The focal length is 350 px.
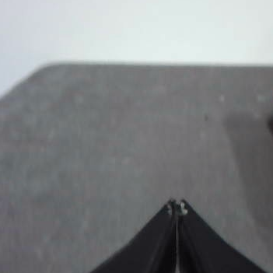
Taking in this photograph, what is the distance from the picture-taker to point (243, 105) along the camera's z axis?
536 millimetres

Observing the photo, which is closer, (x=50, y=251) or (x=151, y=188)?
(x=50, y=251)

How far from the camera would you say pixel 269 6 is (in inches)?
26.66

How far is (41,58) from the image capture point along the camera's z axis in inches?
30.61

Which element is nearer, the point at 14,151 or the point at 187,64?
the point at 14,151

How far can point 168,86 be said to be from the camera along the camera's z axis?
0.63 meters

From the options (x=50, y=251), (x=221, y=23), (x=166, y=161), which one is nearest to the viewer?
(x=50, y=251)

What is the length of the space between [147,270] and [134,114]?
0.45 meters

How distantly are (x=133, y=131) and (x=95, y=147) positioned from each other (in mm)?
61

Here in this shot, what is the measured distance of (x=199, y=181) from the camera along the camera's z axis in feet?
1.20

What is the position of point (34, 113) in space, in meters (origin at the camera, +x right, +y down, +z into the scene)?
(-0.148, -0.034, 0.541)

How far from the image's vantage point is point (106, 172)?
1.282 feet

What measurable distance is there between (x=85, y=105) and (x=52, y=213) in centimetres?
25.3

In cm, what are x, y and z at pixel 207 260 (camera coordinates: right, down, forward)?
(1.7, 3.0, 8.5)

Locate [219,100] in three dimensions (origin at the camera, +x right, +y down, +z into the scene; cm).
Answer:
(13.4, -5.9, 56.0)

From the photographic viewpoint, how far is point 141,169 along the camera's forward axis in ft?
1.29

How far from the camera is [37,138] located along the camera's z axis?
0.47 meters

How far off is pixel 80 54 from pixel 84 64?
2.6 cm

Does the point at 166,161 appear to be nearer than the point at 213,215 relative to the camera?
No

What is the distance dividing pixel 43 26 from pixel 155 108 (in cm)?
35.1

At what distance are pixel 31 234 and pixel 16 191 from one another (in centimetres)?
7.1

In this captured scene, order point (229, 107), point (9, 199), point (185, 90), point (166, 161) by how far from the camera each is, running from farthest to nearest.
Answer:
point (185, 90) → point (229, 107) → point (166, 161) → point (9, 199)

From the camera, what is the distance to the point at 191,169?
38.7 centimetres
